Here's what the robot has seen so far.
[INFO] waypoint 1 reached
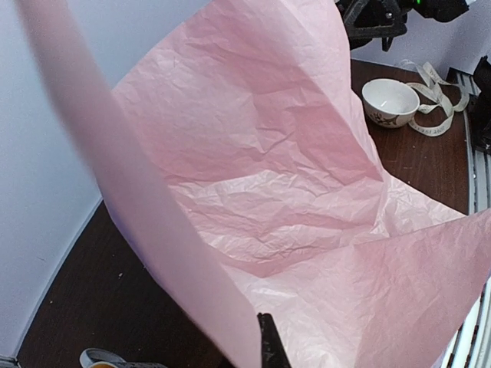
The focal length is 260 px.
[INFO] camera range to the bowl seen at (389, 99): 46.9 centimeters
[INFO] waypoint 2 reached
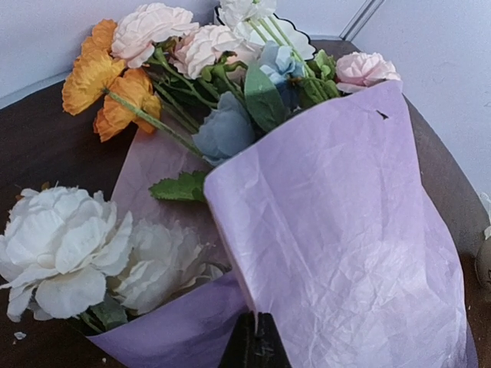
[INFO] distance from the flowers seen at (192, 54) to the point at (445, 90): 65.0 centimeters
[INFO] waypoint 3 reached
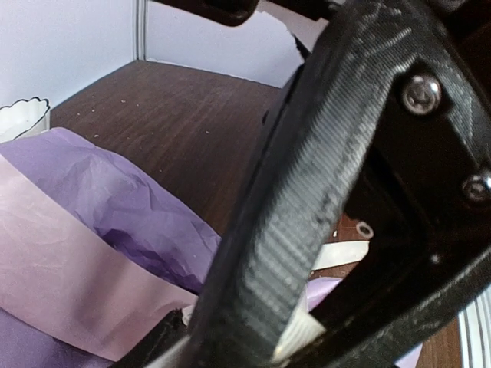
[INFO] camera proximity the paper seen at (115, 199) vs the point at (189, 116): the paper seen at (115, 199)
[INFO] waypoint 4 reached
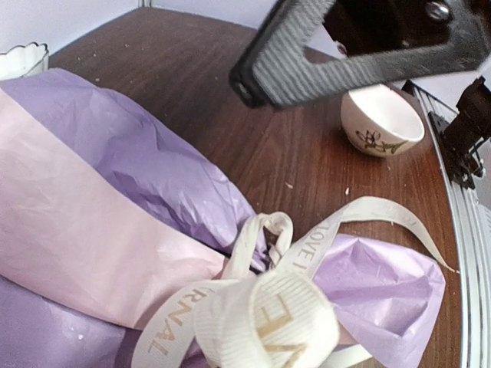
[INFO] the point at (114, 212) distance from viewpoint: 9.5 centimeters
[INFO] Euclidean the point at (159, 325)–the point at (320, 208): 19.3 centimeters
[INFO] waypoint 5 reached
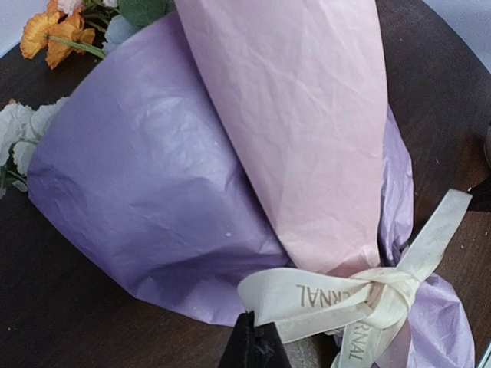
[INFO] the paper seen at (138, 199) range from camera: 8.1 centimeters
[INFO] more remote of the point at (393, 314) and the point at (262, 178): the point at (393, 314)
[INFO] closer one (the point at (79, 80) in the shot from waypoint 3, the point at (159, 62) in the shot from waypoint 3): the point at (79, 80) in the shot from waypoint 3
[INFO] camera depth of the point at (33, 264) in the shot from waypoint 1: 41.9 centimeters
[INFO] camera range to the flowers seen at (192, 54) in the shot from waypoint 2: 17.4 centimeters
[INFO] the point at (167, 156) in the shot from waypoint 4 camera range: 15.6 centimeters
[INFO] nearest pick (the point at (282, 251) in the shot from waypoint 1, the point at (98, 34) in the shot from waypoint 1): the point at (282, 251) in the shot from waypoint 1
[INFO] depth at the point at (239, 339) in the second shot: 7.2 centimeters
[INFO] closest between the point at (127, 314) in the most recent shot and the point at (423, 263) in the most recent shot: the point at (423, 263) in the most recent shot
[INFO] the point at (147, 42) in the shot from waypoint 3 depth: 61.2 centimeters
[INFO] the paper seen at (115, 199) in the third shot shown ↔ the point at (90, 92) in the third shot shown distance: 40.1 centimeters
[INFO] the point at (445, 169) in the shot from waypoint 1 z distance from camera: 38.5 centimeters
